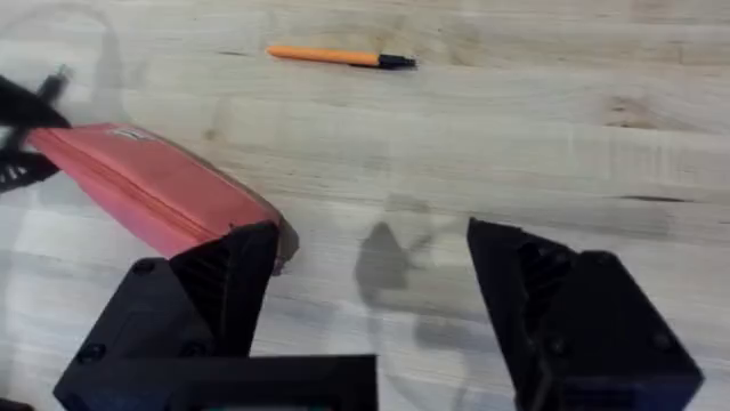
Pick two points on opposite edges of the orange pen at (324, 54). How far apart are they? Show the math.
Actual size ≈ 14.7 cm
Edge pixels: (267, 49), (414, 64)
Size in the image = √((414 − 267)² + (64 − 49)²) = 148 px
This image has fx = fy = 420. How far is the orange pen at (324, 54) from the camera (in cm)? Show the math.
Depth = focal length × actual size / size in the image = 420 × 14.7 / 148 = 41.7 cm
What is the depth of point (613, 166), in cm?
35.2
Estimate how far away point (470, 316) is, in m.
0.36
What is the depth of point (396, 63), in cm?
37.7
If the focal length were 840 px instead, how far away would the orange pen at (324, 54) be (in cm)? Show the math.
Depth = focal length × actual size / size in the image = 840 × 14.7 / 148 = 83.4 cm
